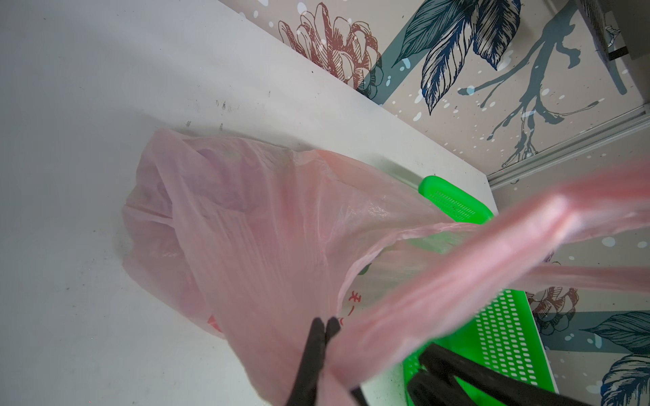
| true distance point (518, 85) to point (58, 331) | 87.2 cm. |
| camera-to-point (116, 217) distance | 22.5 cm. |
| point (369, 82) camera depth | 56.6 cm. |
